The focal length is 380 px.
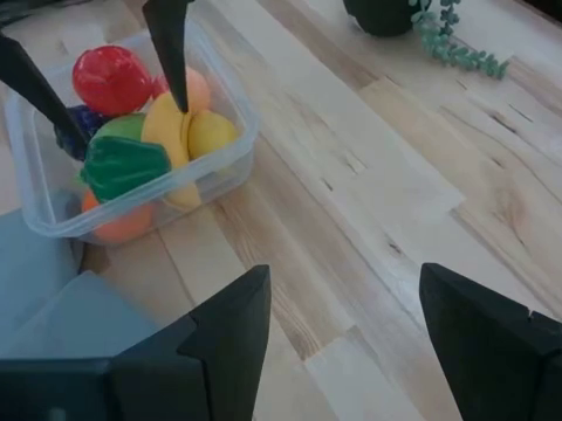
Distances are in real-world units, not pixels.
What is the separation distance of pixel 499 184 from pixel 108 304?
11.95 inches

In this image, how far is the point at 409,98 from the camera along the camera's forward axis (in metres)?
0.350

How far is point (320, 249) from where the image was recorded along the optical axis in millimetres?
290

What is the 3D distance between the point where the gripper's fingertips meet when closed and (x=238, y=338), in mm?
44

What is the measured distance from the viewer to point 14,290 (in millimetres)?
291

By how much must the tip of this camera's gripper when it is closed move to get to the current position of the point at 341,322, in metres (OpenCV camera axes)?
(0.023, 0.058, 0.153)

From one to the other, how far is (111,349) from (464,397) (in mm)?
230

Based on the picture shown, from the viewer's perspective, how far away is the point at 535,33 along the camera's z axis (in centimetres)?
36.6

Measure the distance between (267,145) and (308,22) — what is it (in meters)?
0.177

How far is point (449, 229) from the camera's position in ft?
0.921

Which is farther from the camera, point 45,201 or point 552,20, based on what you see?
point 552,20

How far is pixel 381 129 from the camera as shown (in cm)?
33.8

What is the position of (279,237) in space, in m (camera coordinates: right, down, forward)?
(-0.001, 0.022, 0.301)

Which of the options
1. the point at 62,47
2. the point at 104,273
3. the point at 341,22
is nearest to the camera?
the point at 104,273

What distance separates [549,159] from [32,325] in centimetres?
40.0

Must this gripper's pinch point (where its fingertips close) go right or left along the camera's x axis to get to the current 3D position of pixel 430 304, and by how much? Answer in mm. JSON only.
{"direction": "right", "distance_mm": 20}

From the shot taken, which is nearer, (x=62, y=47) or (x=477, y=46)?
(x=477, y=46)

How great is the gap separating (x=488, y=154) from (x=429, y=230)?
0.300 ft

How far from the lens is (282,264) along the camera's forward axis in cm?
28.9

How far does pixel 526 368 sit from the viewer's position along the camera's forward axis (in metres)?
0.058

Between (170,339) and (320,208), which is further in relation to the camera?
(320,208)

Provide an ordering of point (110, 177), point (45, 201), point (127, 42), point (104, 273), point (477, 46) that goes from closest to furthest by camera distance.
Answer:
point (110, 177)
point (45, 201)
point (104, 273)
point (127, 42)
point (477, 46)

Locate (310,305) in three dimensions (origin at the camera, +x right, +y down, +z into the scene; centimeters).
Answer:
(2.2, 6.8, 27.0)

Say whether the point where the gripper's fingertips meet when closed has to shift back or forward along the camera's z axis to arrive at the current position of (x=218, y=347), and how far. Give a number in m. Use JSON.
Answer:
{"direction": "back", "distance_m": 0.044}

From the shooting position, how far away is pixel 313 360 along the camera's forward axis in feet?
0.825

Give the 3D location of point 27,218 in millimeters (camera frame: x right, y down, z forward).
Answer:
(-165, 5, 260)

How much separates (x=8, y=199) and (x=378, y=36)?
0.394 metres
